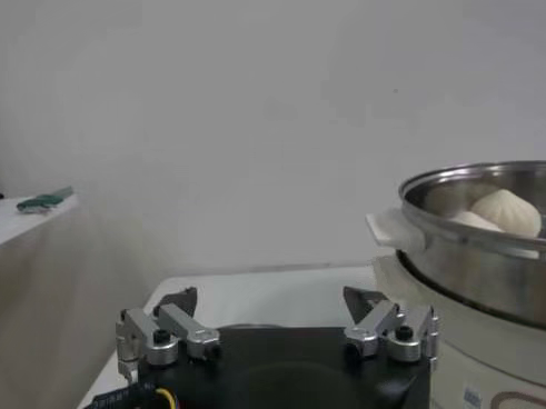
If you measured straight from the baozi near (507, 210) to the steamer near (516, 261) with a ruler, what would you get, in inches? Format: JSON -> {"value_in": 7.4}
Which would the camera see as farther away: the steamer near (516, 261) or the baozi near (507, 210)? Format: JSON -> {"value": "baozi"}
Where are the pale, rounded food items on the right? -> In the metal pot
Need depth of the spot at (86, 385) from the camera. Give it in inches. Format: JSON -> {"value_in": 34.1}
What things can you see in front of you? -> I can see a metal steamer with buns in it on a pale base, a white surface, a small green item on a white ledge, a wall and my gripper.
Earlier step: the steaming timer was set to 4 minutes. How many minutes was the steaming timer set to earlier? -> 4 minutes
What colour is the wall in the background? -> Light grey
